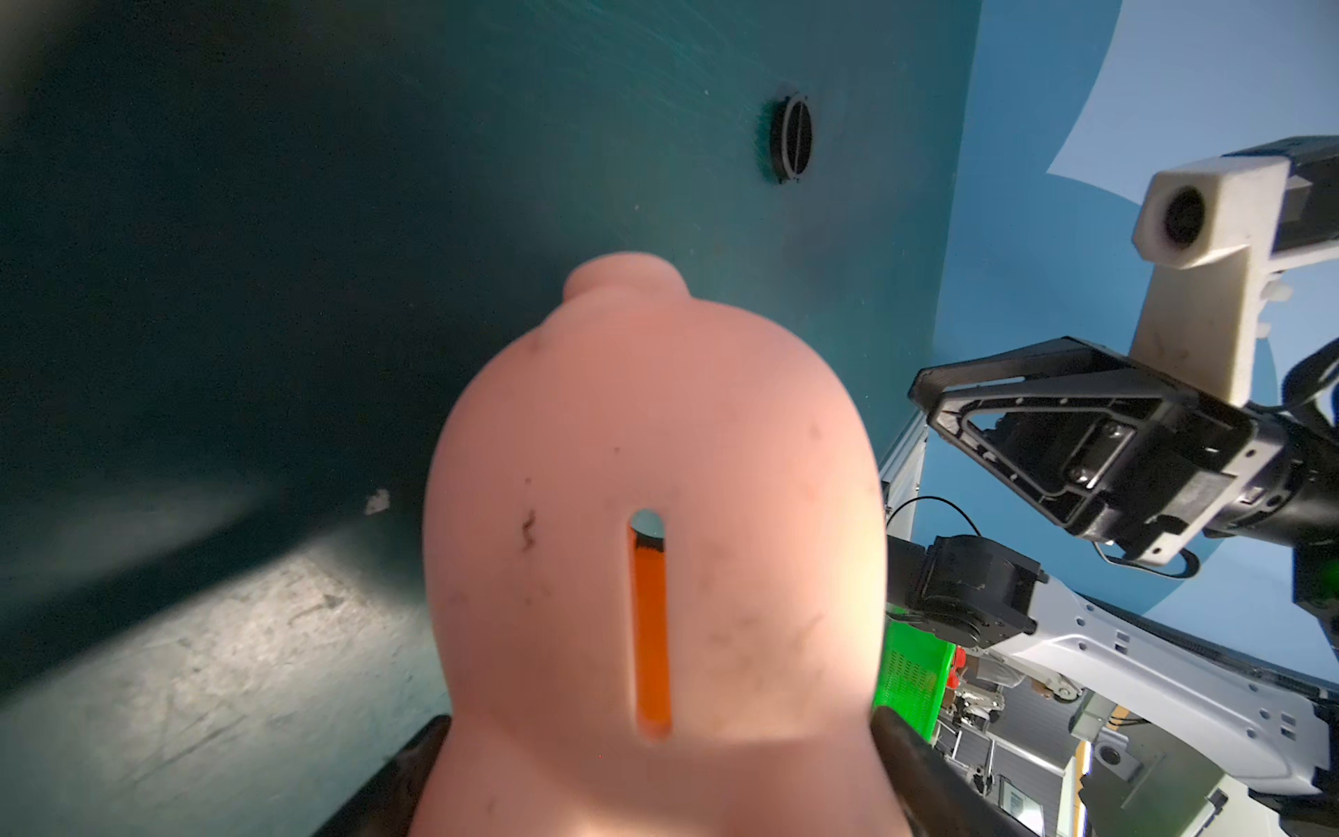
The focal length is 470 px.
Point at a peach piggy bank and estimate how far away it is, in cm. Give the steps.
Position in the image: (644, 730)
Endpoints: (425, 545), (883, 545)
Size in pixels = 883 − 425 = 458 px
Actual size ≈ 8.0 cm
Depth = focal length × actual size / size in pixels = 470 × 8.0 / 458 = 8.2 cm
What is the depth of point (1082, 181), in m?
0.45
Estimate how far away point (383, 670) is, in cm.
13.3
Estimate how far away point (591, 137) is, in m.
0.14
